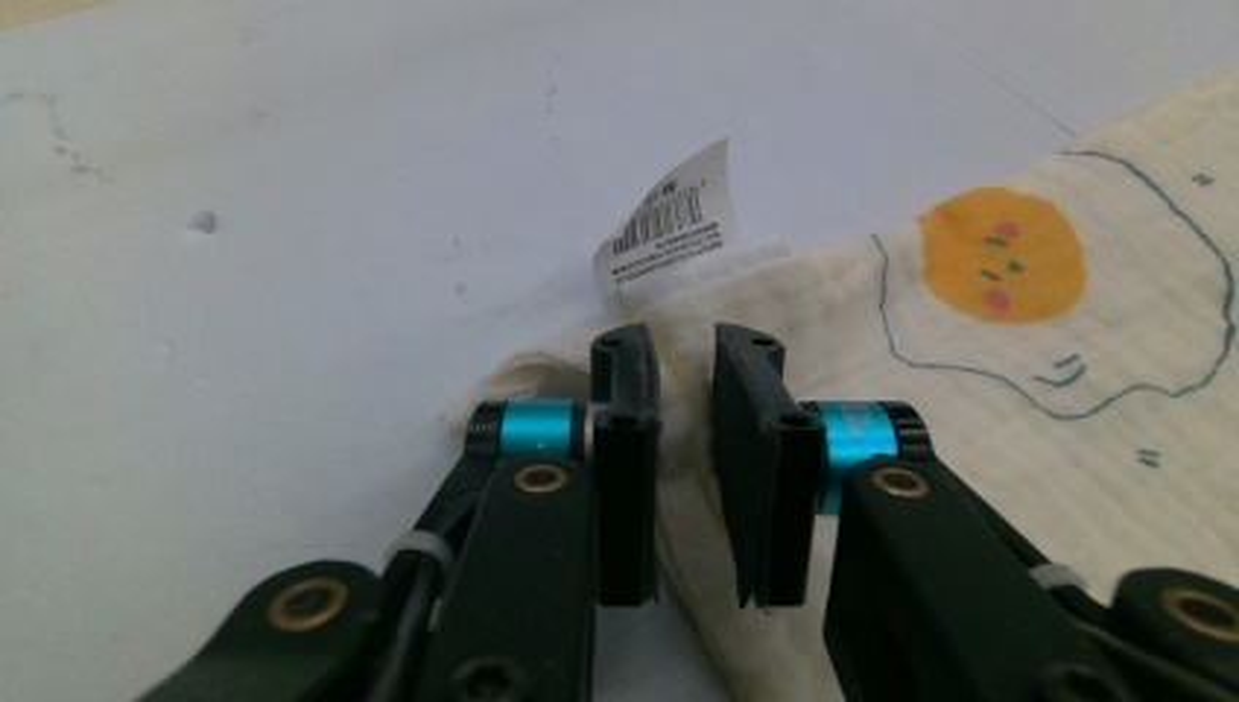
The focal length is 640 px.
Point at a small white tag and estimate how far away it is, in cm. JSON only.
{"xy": [676, 247], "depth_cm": 11.2}
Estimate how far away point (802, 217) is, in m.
0.142
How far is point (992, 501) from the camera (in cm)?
11.0
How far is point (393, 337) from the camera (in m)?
0.124
